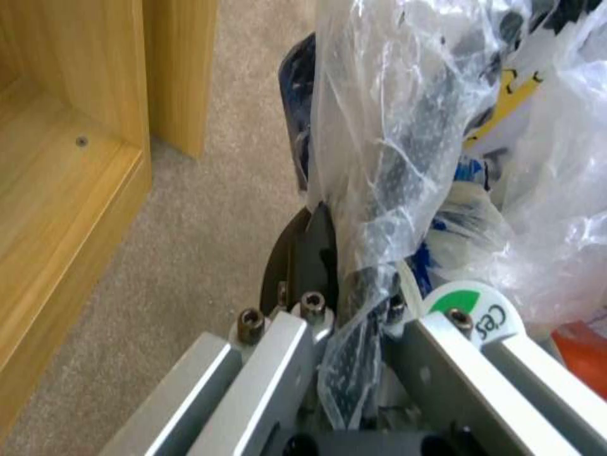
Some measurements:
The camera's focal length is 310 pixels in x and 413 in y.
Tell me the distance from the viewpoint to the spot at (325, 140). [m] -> 0.134 metres
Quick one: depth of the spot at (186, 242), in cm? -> 50.1 centimetres
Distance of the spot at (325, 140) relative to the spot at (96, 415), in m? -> 0.412 metres
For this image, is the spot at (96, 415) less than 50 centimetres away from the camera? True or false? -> True
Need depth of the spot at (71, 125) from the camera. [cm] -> 41.0 centimetres
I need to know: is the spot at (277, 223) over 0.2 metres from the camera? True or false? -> True
